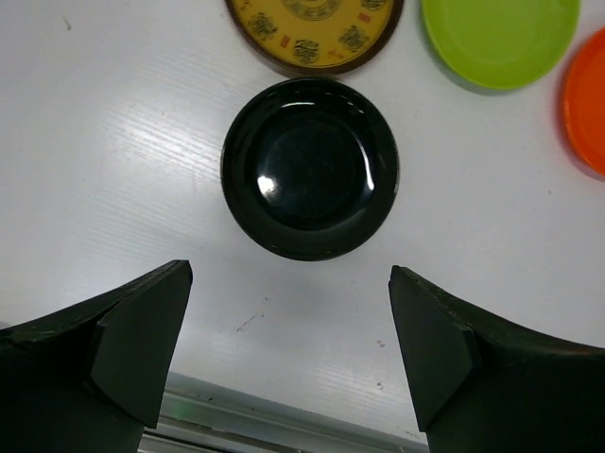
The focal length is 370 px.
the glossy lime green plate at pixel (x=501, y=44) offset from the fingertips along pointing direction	262 mm
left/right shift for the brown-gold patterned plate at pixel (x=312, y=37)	12 mm to the right
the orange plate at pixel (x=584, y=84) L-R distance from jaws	273 mm to the right
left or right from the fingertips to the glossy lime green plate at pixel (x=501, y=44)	Right
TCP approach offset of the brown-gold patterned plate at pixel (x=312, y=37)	237 mm
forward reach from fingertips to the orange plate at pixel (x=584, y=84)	250 mm
